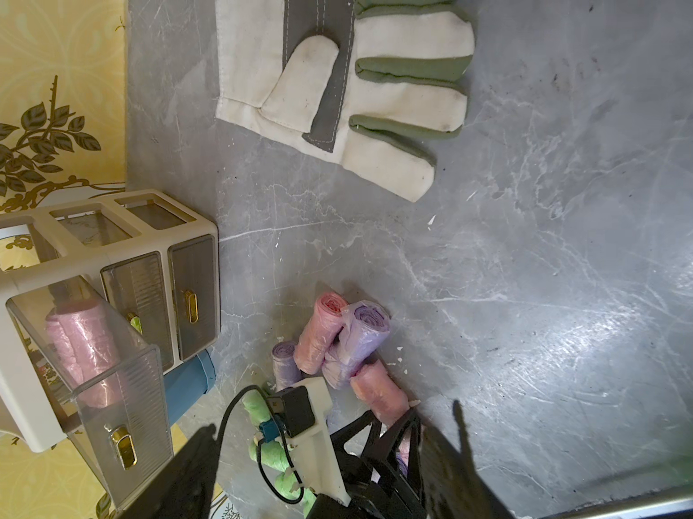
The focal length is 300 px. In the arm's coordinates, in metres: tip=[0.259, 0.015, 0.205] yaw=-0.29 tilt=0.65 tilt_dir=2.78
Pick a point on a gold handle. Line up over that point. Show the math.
Gold handle: pixel (189, 294)
Where the gripper would land: (467, 251)
Error right in the image ≈ -0.321 m
Error up in the image ≈ -0.116 m
Image right, in the arm's axes = (cos(yaw), sin(yaw)) = (cos(-0.29), sin(-0.29)) = (0.958, -0.286)
Image up, in the arm's axes = (-sin(yaw), cos(yaw)) = (0.286, 0.958)
Move = error right × image right + error up × image up = -0.321 × (0.958, -0.286) + (-0.116) × (0.286, 0.958) = (-0.341, -0.019) m
Target = tip + move = (0.259, 0.015) + (-0.341, -0.019) = (-0.082, -0.004) m
Distance to move = √((-0.341)² + (-0.019)²) = 0.342 m
Lined up before moving (within 0.02 m)? 0.342 ≥ 0.02, so no
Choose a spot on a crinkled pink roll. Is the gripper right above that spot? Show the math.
Crinkled pink roll: pixel (324, 326)
Where the gripper would land: (467, 251)
Error right in the image ≈ -0.113 m
Error up in the image ≈ -0.095 m
Image right, in the arm's axes = (cos(yaw), sin(yaw)) = (cos(-0.29), sin(-0.29)) = (0.958, -0.286)
Image up, in the arm's axes = (-sin(yaw), cos(yaw)) = (0.286, 0.958)
Move = error right × image right + error up × image up = -0.113 × (0.958, -0.286) + (-0.095) × (0.286, 0.958) = (-0.135, -0.059) m
Target = tip + move = (0.259, 0.015) + (-0.135, -0.059) = (0.124, -0.044) m
Distance to move = √((-0.135)² + (-0.059)²) = 0.147 m
Lined up (within 0.02 m)? 0.147 ≥ 0.02, so no
